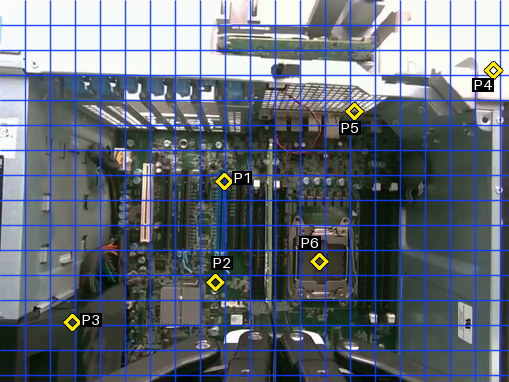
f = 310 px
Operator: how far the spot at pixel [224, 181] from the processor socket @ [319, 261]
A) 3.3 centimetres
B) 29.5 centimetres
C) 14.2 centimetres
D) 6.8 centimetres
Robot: C
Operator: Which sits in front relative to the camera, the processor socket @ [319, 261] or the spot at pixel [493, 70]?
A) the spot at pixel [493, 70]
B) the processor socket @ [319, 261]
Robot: A
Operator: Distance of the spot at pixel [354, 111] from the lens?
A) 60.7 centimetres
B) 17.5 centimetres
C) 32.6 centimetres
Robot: C
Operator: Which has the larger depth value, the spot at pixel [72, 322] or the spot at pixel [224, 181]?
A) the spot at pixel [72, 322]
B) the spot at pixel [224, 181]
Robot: B
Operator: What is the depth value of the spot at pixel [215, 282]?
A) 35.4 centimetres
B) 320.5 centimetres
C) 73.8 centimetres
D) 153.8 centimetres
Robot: A
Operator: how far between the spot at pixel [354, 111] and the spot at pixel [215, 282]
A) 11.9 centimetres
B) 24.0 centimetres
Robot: B
